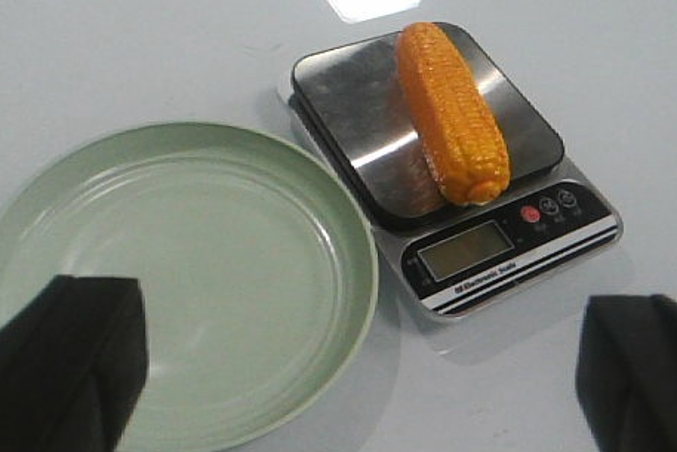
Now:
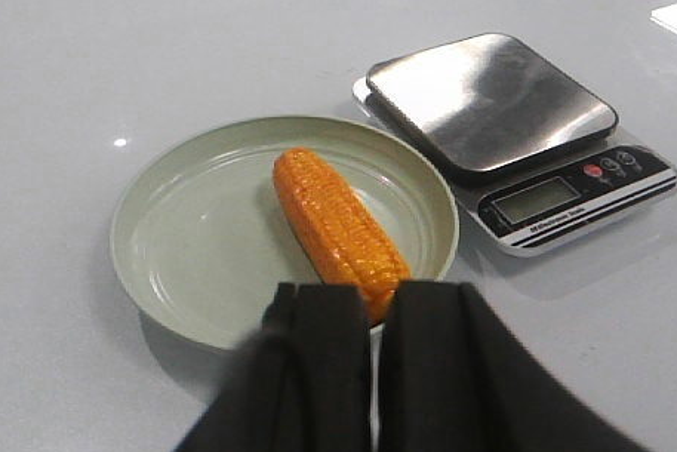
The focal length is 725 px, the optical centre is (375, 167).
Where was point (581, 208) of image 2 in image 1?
[512, 263]
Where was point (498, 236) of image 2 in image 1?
[420, 297]
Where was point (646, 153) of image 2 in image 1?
[589, 193]
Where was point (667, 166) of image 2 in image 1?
[609, 212]
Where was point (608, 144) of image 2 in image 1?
[550, 179]
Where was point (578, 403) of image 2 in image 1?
on the gripper
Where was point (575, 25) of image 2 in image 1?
[532, 2]
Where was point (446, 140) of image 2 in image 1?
[374, 171]
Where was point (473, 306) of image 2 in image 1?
on the gripper
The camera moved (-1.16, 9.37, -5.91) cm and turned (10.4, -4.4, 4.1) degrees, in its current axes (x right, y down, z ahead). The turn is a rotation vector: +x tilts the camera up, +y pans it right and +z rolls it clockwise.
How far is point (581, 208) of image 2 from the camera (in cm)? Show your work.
Match in image 1: (512, 263)
Lens distortion: small
Corrected for the turn = (512, 263) rotated by (-10.4, 4.4, -4.1) degrees = (590, 392)
Parallax in y = 392 - 208 = 184 px
Pixels from centre = 392 - 167 = 225 px
Depth = (focal length · move down - pixels from centre · move ahead) / parallax = (725 · 9.37 - 225 · (-5.91)) / 184 = (6793.25 - (-1329.75)) / 184 = 8123 / 184 = 44.1 cm
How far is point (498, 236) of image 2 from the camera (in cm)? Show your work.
Match in image 1: (420, 297)
Lens distortion: small
Corrected for the turn = (420, 297) rotated by (-10.4, 4.4, -4.1) degrees = (495, 435)
Parallax in y = 435 - 236 = 199 px
Pixels from centre = 435 - 167 = 268 px
Depth = (focal length · move down - pixels from centre · move ahead) / parallax = (725 · 9.37 - 268 · (-5.91)) / 199 = (6793.25 - (-1583.88)) / 199 = 8377.13 / 199 = 42.1 cm
